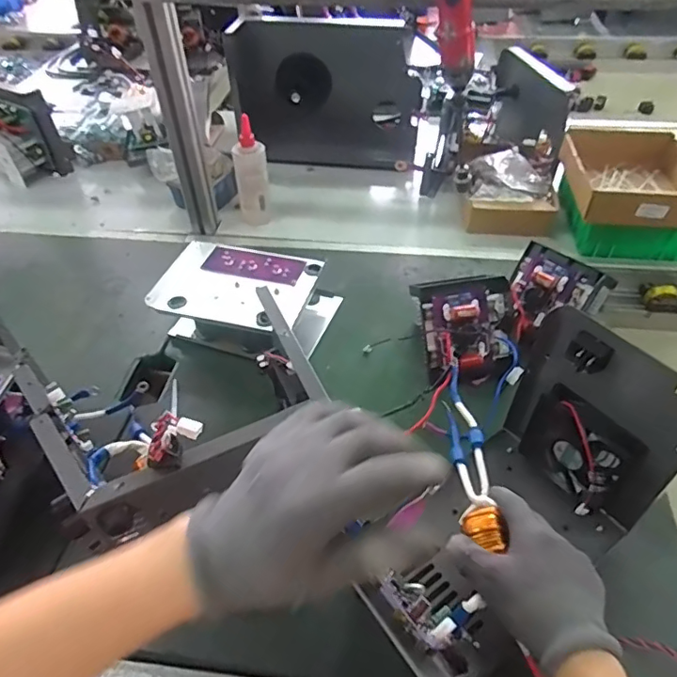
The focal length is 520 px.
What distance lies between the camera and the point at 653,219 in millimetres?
739

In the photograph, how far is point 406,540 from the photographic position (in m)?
0.258

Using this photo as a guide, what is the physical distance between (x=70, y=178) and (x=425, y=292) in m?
0.826

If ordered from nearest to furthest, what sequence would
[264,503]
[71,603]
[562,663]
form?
[264,503]
[71,603]
[562,663]

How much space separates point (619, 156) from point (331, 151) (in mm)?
525

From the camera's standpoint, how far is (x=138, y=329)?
0.733 metres

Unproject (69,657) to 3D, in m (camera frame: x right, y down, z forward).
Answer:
(-0.152, 0.180, 0.296)

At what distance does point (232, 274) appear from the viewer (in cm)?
71.0

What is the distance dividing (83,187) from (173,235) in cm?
30.7

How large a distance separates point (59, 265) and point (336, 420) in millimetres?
723

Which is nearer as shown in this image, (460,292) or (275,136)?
(460,292)

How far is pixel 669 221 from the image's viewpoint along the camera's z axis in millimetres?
735

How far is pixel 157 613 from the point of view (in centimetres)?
30.6

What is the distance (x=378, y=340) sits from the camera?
0.702 m

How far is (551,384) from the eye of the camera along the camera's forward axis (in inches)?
19.55

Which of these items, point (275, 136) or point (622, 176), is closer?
point (622, 176)

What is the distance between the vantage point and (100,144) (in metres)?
1.093

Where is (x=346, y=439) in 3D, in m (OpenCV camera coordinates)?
(0.004, 0.056, 0.288)

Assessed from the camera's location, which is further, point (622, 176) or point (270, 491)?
point (622, 176)

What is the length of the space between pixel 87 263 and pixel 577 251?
780 mm

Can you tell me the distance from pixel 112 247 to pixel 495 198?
64.1 centimetres

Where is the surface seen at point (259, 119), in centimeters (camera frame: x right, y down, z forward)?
(-15.2, -42.4, 101.7)

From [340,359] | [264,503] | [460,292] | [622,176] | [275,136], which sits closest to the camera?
[264,503]
